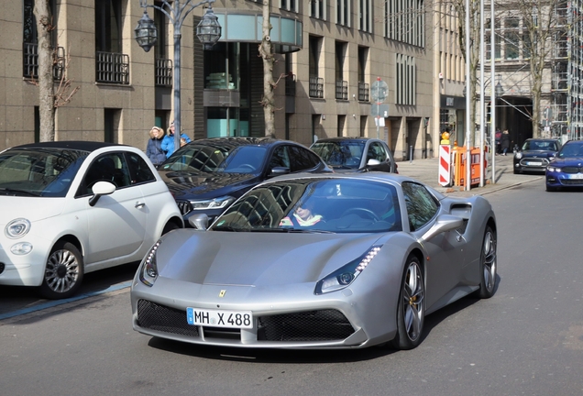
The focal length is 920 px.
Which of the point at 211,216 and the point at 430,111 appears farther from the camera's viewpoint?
the point at 430,111

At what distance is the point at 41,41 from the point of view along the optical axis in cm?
1481

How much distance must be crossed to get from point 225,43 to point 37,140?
35.2 ft

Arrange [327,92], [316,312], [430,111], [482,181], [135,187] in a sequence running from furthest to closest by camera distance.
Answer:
[430,111] → [327,92] → [482,181] → [135,187] → [316,312]

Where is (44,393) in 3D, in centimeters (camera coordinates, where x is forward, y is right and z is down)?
(552, -148, 117)

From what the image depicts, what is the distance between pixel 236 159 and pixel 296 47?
69.2 feet

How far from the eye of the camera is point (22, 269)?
8.70m

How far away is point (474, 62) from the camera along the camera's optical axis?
35.3 meters

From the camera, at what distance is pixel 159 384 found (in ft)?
18.6

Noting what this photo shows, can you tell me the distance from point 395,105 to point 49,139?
37.9m

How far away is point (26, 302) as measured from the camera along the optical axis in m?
9.03

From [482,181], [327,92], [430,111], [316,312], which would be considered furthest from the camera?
[430,111]

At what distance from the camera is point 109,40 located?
2759cm

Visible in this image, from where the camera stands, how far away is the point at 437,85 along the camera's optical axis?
5994cm

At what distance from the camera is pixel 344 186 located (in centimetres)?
747

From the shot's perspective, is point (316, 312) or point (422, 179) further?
point (422, 179)

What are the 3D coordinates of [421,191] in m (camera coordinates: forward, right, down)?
(8.08, 1.14, -0.06)

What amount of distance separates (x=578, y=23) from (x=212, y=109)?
54.9 m

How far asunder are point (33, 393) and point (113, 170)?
507cm

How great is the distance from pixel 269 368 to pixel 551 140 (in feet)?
119

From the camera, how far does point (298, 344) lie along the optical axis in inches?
234

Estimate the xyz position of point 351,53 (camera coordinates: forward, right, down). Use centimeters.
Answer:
(4509, 294, -706)
